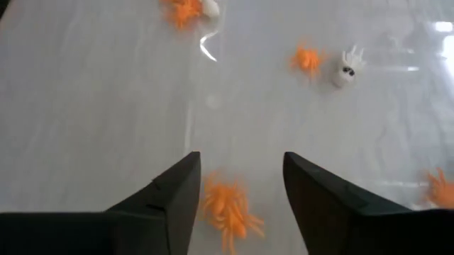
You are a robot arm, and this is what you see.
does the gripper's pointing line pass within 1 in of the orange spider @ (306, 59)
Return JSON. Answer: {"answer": false}
